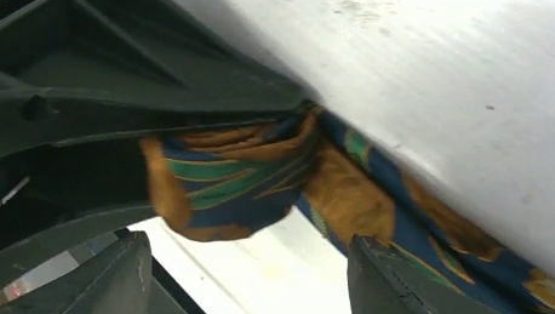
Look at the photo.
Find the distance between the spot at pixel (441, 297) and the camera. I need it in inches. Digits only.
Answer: 3.7
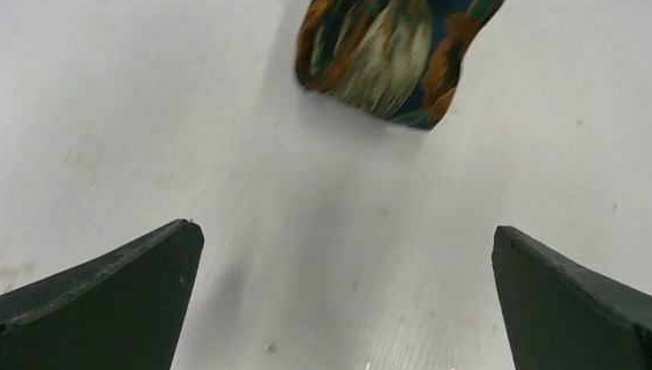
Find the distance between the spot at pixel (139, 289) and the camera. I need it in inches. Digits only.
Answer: 4.5
